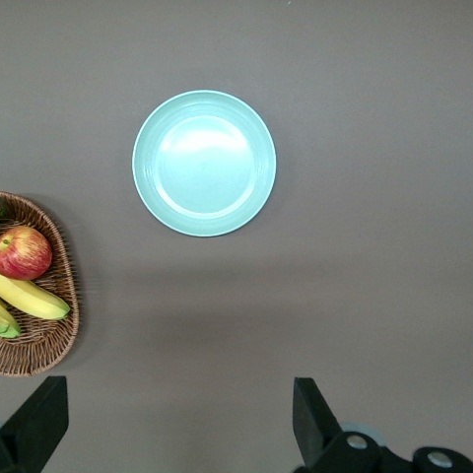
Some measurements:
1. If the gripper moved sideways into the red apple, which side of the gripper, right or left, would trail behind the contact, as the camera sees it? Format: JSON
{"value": "right"}
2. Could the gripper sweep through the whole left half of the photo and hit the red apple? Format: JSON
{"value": "yes"}
